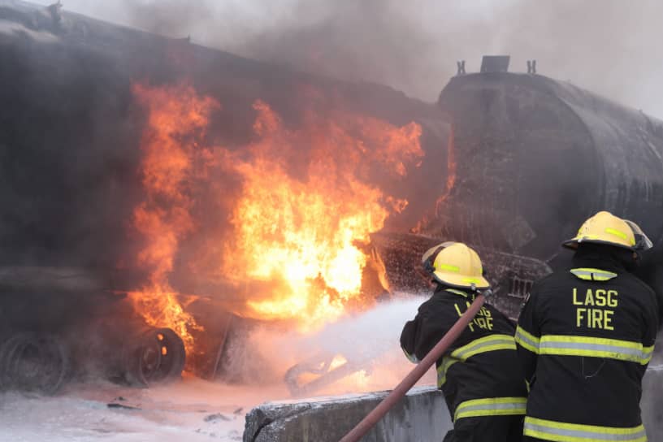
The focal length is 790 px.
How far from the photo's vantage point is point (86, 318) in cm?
905

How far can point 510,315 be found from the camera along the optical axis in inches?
318

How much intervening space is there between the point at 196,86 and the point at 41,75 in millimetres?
2202

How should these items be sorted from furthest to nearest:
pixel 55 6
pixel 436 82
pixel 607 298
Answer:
1. pixel 436 82
2. pixel 55 6
3. pixel 607 298

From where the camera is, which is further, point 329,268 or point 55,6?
point 329,268

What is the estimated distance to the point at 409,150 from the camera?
11.4 meters

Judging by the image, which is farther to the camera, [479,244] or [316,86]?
[316,86]

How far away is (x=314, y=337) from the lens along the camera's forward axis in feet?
32.8

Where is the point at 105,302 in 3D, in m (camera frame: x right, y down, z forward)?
(-2.67, 0.96, 9.26)

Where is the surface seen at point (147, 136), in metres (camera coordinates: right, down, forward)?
(-2.24, -1.03, 9.58)

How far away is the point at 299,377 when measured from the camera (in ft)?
29.8

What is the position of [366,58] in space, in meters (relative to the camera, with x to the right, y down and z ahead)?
(0.52, -2.48, 12.08)

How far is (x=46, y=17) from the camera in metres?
8.43

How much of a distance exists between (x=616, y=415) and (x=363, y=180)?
826 centimetres

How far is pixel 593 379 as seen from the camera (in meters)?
3.31

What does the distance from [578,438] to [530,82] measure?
574 centimetres

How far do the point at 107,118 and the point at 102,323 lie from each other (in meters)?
2.40

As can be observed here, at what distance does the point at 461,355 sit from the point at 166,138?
6784 mm

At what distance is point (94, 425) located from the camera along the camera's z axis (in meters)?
7.31

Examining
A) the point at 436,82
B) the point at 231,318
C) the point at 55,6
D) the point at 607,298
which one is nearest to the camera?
the point at 607,298

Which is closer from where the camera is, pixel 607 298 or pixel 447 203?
pixel 607 298

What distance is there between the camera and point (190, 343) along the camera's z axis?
10.4m

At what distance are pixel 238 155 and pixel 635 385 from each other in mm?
7832
